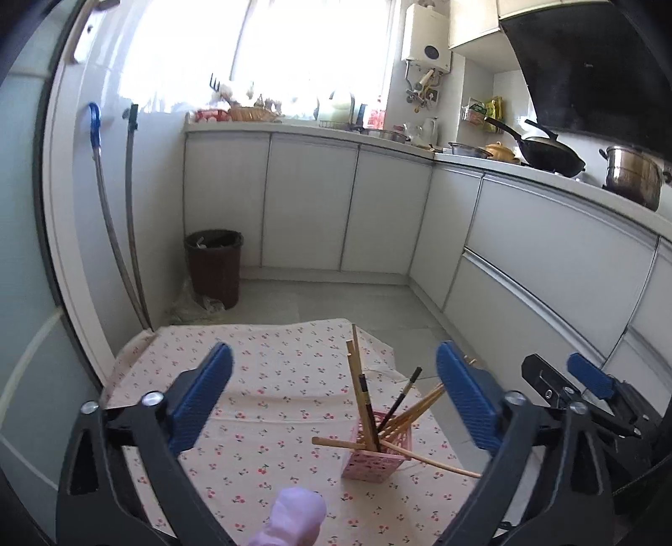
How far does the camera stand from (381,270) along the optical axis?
55.04 inches

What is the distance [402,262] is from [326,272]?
16.70 inches

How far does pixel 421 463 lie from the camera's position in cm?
31.9

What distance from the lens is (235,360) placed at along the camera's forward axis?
47.1 cm

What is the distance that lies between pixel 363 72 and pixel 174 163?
137.4 cm

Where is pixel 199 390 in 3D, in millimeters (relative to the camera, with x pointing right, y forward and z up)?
(-49, 78, -42)

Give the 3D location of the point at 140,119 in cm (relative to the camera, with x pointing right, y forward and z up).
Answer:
(-58.6, 50.5, 46.5)

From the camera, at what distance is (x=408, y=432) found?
0.930ft

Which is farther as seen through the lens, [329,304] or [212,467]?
[329,304]

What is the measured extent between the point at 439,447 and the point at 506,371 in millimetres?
530

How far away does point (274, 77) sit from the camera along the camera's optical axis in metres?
1.323

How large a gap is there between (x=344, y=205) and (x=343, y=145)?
0.286 m

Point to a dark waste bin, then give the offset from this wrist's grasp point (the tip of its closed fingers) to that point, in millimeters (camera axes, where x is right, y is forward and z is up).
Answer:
[214,264], offset (-455, 772, 71)

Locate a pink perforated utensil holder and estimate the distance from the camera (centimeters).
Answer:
(372, 456), 25.0 centimeters

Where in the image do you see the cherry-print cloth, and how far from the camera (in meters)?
(269, 378), 0.447 meters

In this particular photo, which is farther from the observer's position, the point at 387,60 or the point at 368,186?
the point at 387,60

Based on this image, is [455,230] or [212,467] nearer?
[212,467]

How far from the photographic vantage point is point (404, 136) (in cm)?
125.1

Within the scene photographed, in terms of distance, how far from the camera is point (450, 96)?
131.0 centimetres

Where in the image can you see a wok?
(546,153)

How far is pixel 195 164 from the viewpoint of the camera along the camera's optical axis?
3.144 feet
